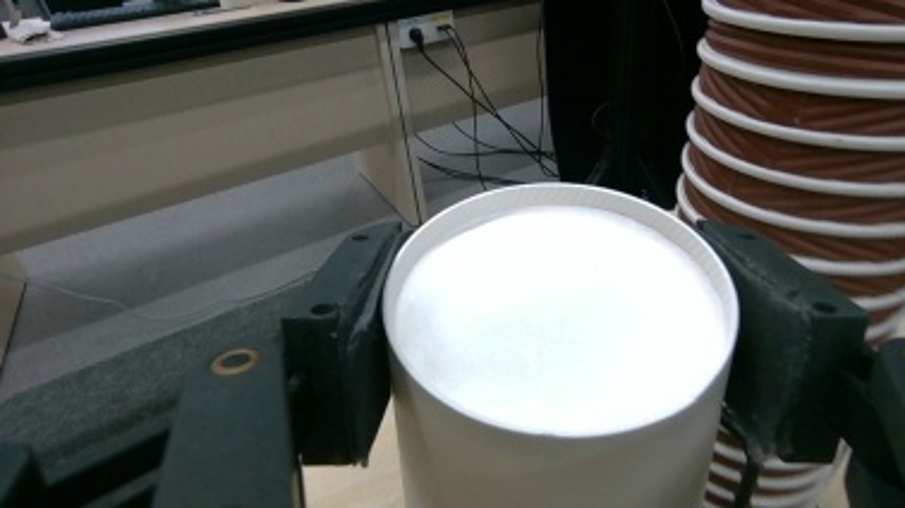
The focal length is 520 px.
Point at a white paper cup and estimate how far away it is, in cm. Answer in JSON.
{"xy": [561, 295], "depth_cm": 8.4}
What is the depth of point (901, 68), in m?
0.14
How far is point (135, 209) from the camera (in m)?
1.30
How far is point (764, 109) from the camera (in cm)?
15.7
